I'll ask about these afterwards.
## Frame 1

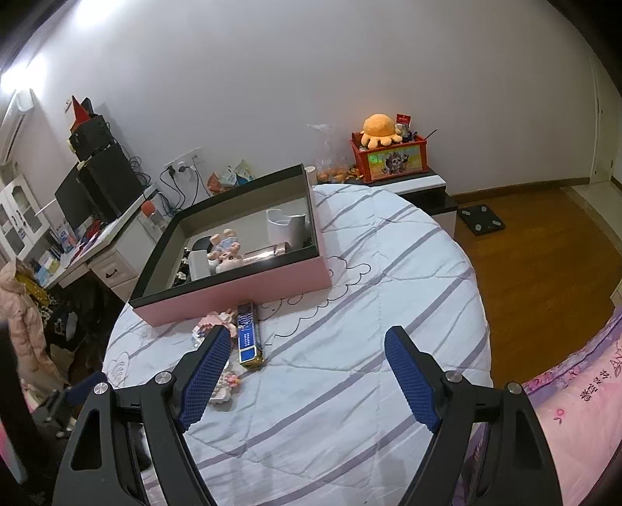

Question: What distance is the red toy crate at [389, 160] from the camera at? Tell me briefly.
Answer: 93.6 cm, roughly.

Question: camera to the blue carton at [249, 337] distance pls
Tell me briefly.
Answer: 23.2 cm.

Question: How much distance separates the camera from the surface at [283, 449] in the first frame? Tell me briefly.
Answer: Close to 15.1 cm.

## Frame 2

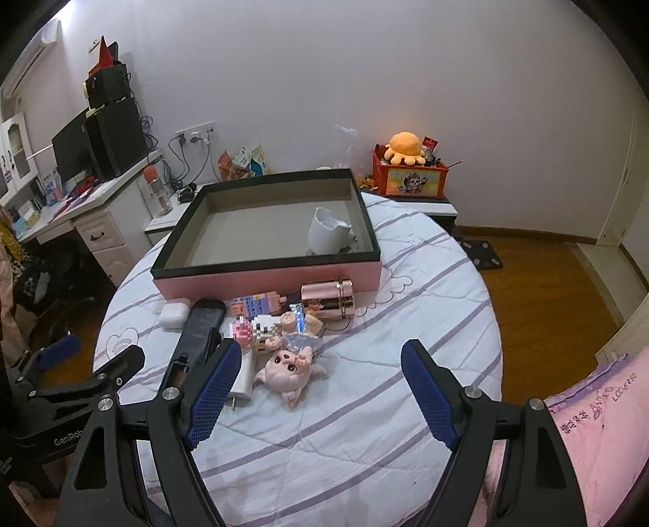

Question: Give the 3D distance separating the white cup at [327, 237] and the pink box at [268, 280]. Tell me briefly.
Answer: ~8.9 cm

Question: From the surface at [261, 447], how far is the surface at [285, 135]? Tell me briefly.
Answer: Close to 123.3 cm.

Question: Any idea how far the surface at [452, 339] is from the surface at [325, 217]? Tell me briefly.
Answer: I'd say 21.9 cm.

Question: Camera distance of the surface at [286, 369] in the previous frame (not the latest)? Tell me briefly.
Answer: Depth: 20.7 cm.

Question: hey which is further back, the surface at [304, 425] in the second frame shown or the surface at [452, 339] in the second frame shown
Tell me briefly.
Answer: The surface at [452, 339] in the second frame shown is farther.

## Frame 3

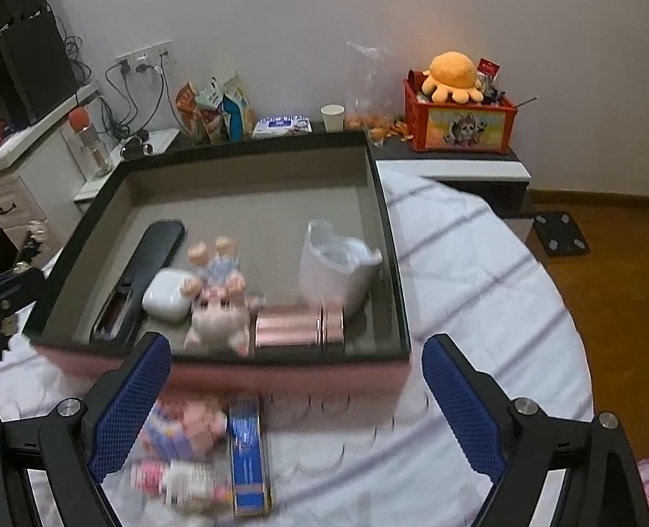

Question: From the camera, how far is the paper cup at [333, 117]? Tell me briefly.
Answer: About 100.2 cm.

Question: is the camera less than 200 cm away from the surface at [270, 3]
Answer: Yes

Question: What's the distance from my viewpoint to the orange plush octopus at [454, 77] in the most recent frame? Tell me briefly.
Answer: 80.9 cm from the camera.

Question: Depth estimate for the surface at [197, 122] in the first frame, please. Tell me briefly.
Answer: The depth is 98.1 cm.

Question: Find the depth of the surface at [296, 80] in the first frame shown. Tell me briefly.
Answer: Maybe 86.8 cm.

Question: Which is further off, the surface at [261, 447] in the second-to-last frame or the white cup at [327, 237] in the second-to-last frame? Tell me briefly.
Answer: The white cup at [327, 237] in the second-to-last frame is further away.

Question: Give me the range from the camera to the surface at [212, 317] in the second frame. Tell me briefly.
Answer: Roughly 27.1 cm.

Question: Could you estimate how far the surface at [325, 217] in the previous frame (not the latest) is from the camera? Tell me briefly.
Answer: 32.7 cm, roughly.

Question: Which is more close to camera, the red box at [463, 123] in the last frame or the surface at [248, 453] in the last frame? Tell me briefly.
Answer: Looks like the surface at [248, 453] in the last frame.

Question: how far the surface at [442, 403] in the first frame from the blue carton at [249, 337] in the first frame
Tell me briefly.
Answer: ~20.1 cm

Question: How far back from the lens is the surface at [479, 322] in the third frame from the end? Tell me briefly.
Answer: About 17.5 cm.

